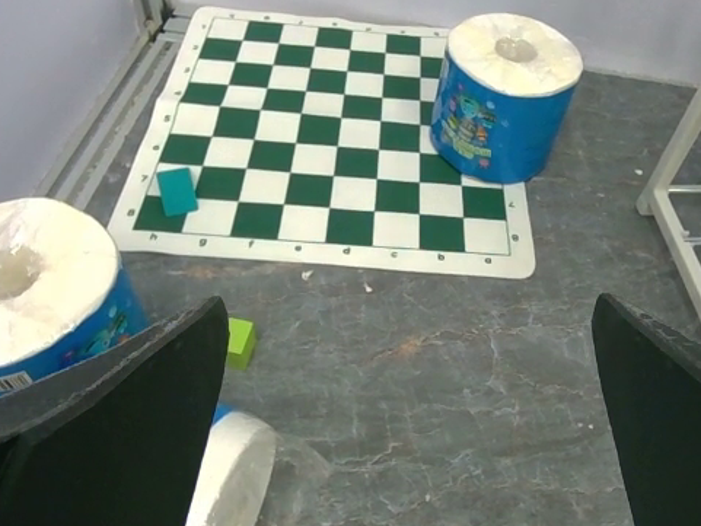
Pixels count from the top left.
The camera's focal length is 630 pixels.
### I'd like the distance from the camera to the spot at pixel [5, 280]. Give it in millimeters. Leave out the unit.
354

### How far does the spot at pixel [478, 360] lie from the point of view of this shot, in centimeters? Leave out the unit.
44.3

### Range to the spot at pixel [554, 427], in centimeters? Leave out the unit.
41.4

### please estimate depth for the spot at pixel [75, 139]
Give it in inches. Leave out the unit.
24.1

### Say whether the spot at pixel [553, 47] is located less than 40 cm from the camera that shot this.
Nope

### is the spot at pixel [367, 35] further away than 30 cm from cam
Yep

